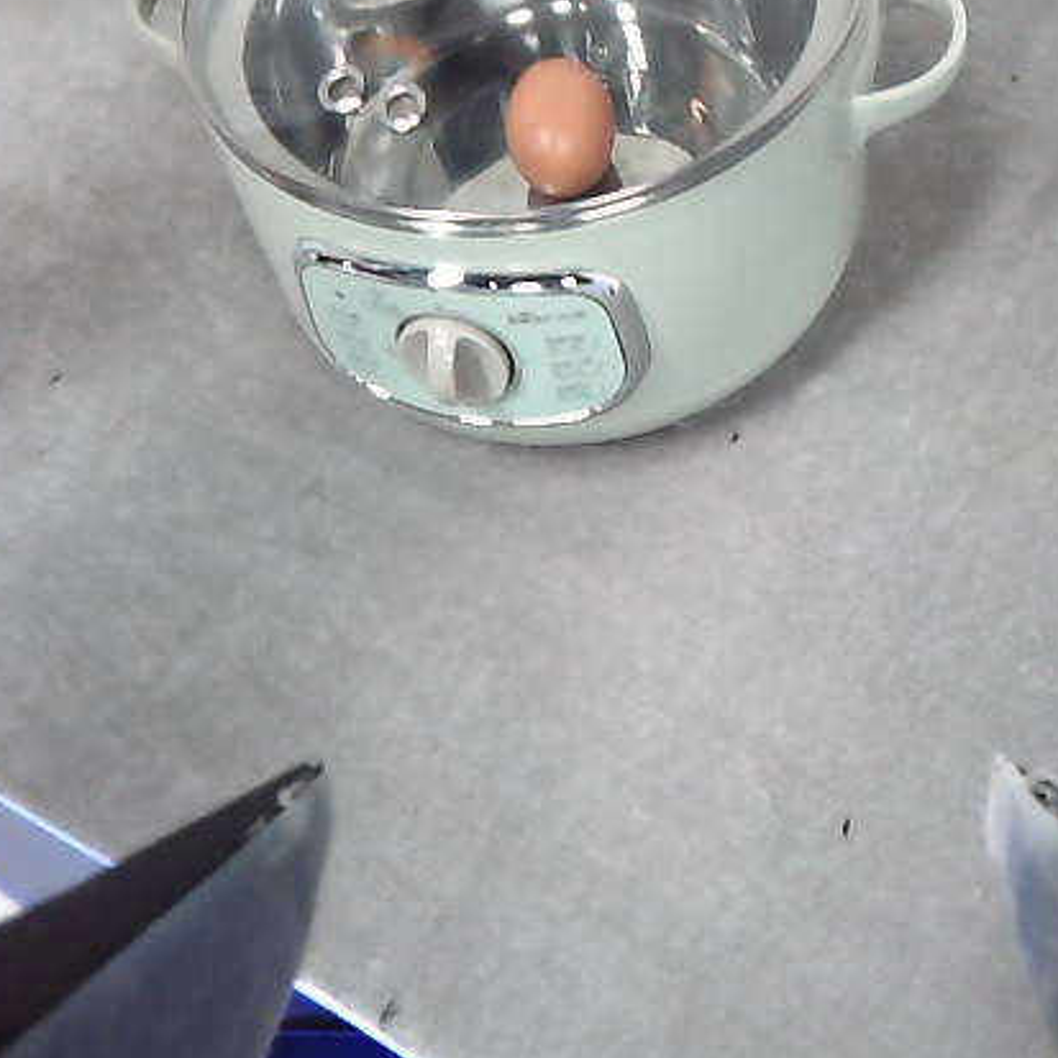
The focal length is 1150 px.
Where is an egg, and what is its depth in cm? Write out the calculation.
Position in the image: (564, 119)
Endpoints: (508, 138), (612, 120)
Size in pixels = √((612 - 508)² + (138 - 120)²) = 106 px
True size ≈ 4.0 cm
Distance from the camera = focal length × true size / size in pixels = 1150 × 4.0 / 106 = 43.4 cm
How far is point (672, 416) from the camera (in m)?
0.443
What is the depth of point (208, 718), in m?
0.429
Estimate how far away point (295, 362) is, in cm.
50.4
